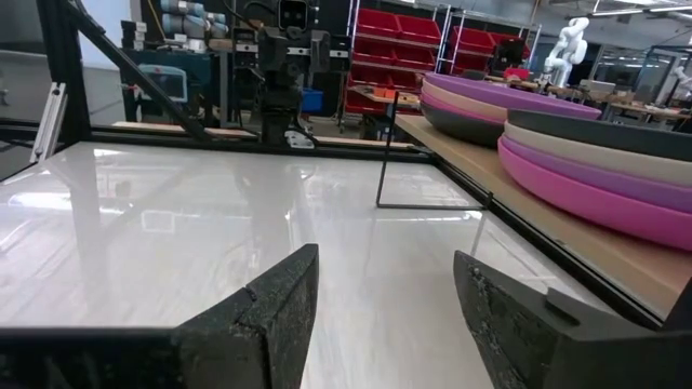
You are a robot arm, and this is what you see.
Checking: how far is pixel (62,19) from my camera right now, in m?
The camera is 0.548m from pixel (62,19).
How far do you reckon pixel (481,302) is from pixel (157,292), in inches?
I'd say 12.6in.
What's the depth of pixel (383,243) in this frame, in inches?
Approximately 17.7in.
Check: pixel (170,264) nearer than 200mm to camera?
No.
